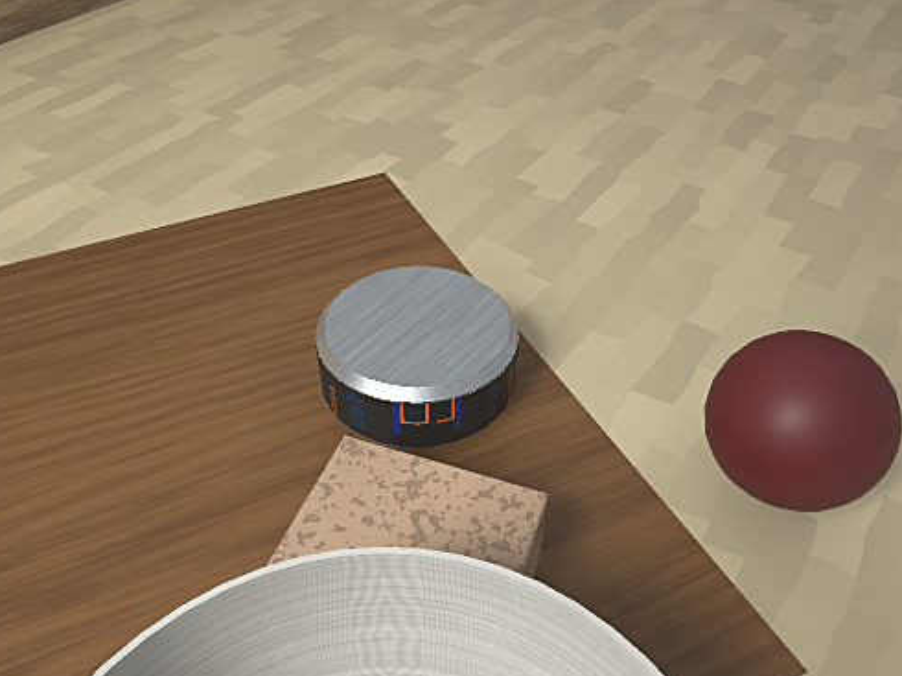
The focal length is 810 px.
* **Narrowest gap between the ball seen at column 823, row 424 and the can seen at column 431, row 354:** 7.6 cm
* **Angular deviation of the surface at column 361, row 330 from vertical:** 90°
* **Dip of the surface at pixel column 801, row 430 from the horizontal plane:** 51°
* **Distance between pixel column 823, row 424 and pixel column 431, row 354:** 14.2 cm
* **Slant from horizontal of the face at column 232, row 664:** 85°
